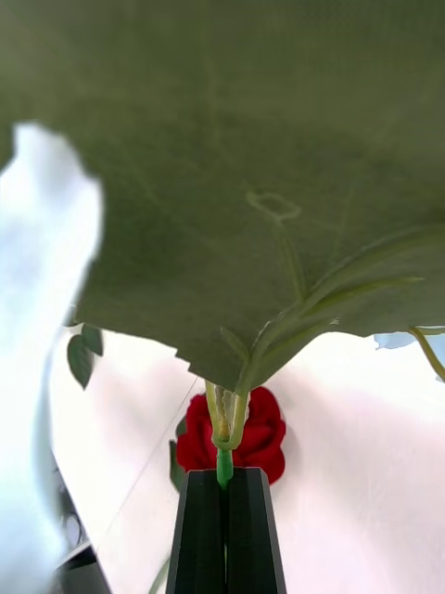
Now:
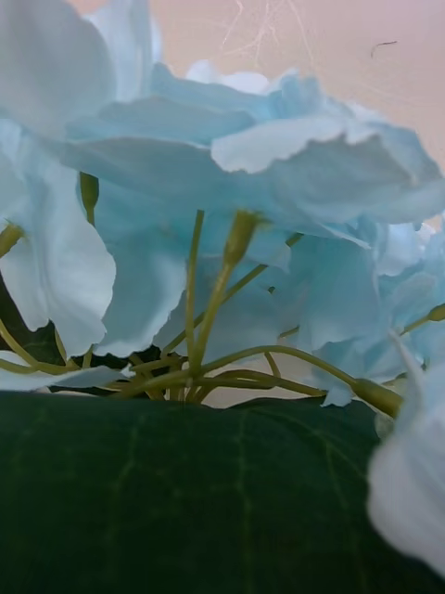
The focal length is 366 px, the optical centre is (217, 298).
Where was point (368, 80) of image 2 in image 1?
out of view
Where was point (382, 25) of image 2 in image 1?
out of view
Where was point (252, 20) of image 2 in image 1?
out of view
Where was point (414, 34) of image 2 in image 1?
out of view
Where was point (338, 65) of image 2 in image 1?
out of view
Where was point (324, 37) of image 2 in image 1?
out of view
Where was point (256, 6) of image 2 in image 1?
out of view
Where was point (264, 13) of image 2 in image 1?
out of view
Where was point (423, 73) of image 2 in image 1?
out of view
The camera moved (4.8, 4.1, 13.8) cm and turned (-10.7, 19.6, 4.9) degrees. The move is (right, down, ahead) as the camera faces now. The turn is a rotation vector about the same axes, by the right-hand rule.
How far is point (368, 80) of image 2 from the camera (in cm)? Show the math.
Match in image 1: out of view, so can't triangulate
Depth by eye ≈ 11.1 cm
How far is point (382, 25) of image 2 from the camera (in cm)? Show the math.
Match in image 1: out of view, so can't triangulate
Depth by eye ≈ 10.8 cm
